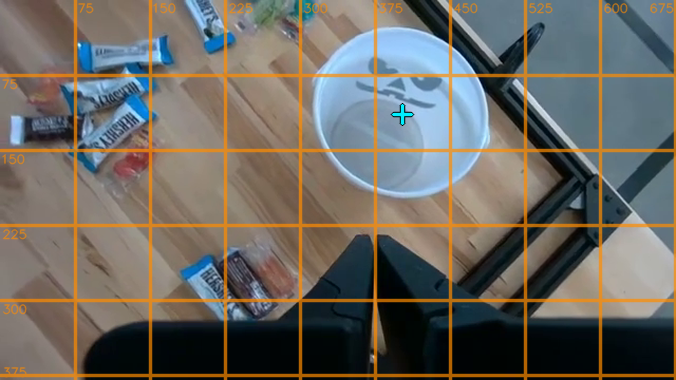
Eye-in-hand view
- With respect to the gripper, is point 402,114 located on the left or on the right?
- Right.
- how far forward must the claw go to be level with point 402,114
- Roughly 31.3 centimetres.
